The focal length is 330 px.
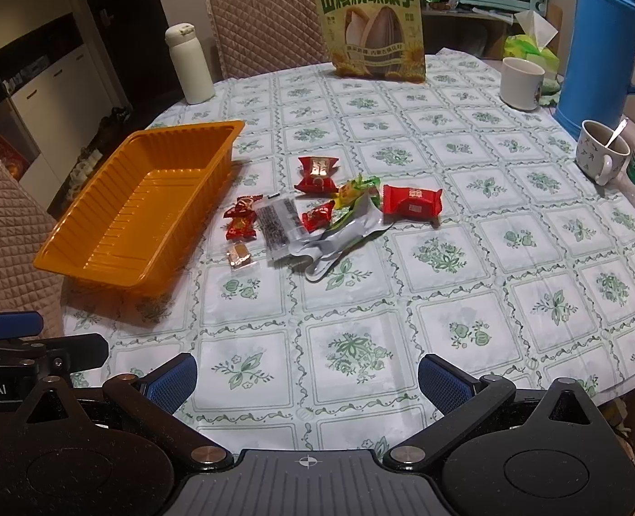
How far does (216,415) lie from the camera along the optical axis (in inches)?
9.83

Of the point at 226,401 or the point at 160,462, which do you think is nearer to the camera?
the point at 160,462

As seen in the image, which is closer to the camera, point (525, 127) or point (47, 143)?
point (525, 127)

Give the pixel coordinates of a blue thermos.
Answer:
(604, 43)

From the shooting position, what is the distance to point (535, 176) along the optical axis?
1.275 ft

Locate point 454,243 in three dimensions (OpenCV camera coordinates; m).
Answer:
(0.142, -0.016, 0.334)

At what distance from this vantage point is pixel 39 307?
29.41 inches

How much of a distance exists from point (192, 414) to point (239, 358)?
6.5 cm

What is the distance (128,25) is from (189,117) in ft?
8.979

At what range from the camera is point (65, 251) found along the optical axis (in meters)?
0.357

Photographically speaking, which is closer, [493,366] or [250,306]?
[493,366]

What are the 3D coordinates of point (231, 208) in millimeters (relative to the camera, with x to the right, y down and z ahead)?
(-97, -57, 376)

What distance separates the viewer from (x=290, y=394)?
25.9 cm

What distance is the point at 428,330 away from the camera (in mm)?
278

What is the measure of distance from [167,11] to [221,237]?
4.545 ft

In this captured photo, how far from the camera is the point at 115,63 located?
7.848 feet

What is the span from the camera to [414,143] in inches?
17.80

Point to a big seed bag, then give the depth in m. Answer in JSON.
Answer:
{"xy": [372, 25], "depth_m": 0.512}

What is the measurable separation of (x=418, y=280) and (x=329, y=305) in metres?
0.088
